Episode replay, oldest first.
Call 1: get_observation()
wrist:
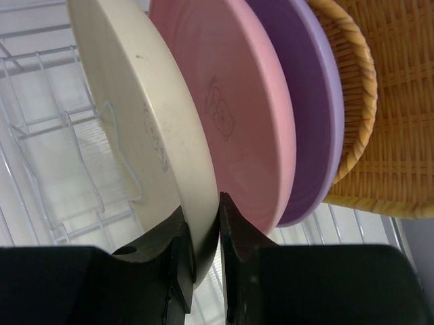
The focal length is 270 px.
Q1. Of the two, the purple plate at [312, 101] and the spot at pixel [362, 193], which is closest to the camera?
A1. It's the purple plate at [312, 101].

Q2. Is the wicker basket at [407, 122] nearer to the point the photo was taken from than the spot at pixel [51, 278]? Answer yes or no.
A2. no

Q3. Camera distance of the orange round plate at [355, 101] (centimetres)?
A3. Estimated at 18.9 centimetres.

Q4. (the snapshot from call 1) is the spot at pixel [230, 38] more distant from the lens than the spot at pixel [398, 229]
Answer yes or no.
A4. no

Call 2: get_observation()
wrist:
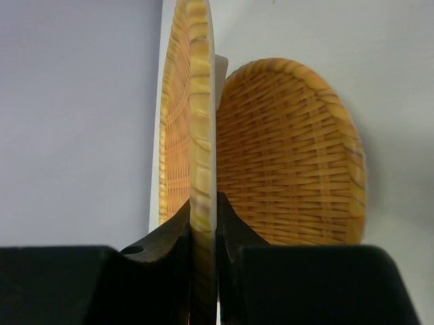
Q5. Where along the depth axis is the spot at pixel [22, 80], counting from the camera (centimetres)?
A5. Close to 35.7 centimetres.

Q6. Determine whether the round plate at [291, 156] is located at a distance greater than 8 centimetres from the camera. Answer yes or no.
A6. yes

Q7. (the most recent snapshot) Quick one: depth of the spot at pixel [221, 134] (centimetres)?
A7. The depth is 25.3 centimetres.

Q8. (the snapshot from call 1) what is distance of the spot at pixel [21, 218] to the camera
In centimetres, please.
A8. I'd say 25.6 centimetres.

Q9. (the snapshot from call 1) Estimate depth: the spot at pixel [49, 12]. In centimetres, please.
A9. The spot at pixel [49, 12] sits about 27.5 centimetres away.

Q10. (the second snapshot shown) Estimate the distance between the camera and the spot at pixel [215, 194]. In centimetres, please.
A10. It's roughly 9.8 centimetres from the lens.

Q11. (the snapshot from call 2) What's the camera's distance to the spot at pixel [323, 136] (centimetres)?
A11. The depth is 16.6 centimetres.

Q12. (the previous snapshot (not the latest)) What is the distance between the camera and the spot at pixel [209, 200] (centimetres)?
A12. It's roughly 10.6 centimetres from the lens.

